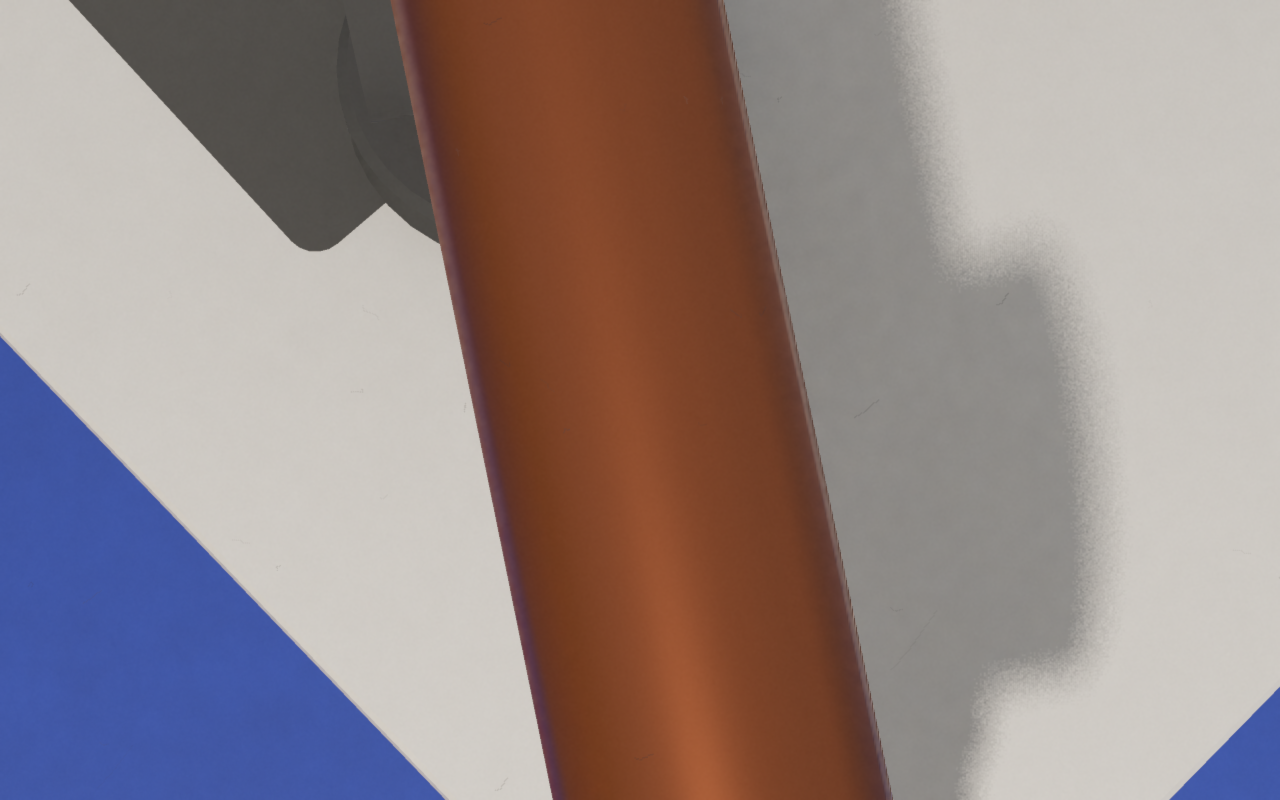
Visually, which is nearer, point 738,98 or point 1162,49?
point 738,98

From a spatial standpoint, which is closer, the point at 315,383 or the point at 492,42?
the point at 492,42

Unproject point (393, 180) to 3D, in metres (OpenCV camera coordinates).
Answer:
(-0.087, -0.078, 1.076)

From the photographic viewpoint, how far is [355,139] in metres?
1.08

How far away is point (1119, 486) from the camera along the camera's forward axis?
108.2cm

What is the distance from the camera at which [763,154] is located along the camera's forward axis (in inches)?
43.84

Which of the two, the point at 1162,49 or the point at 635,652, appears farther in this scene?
the point at 1162,49

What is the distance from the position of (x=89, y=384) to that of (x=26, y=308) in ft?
0.12

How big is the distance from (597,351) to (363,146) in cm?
41.2

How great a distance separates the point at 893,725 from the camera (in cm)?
106.1

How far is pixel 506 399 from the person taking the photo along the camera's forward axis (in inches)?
27.51

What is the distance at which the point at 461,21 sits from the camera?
27.47 inches

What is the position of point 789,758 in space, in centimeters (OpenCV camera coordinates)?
(3.3, 8.0, 68.0)

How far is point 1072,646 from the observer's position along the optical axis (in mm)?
1068

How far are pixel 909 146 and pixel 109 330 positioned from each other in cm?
29.8

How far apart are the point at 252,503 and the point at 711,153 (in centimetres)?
42.3

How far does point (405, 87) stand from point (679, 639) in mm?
322

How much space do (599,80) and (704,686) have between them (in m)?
0.14

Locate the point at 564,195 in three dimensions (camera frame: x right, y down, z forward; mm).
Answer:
(-17, -46, 688)

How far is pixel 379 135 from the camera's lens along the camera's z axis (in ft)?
3.54

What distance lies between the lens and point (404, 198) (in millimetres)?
1076
